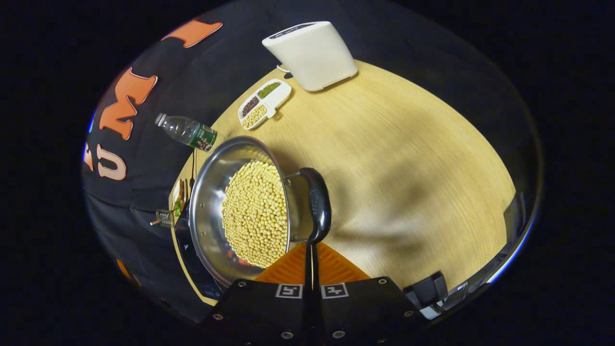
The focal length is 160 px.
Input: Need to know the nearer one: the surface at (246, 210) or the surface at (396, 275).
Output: The surface at (396, 275).
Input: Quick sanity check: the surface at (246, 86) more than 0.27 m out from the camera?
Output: Yes.
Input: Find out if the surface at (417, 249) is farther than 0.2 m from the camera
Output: No.
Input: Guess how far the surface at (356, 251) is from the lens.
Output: 0.15 m.
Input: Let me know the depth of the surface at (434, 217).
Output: 0.12 m.
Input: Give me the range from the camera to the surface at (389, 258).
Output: 0.13 m.
